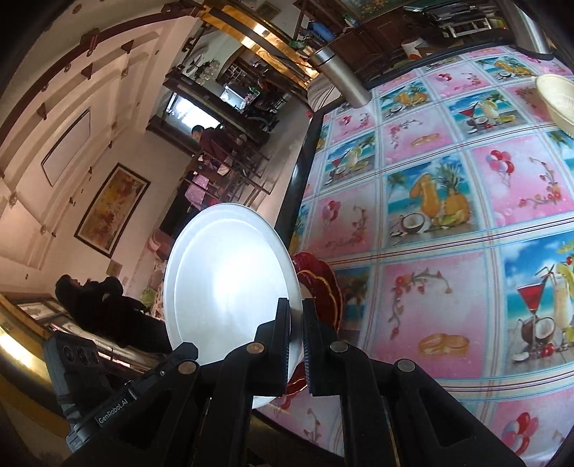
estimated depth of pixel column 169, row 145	430cm
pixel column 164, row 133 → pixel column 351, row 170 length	544cm
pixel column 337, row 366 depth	7cm
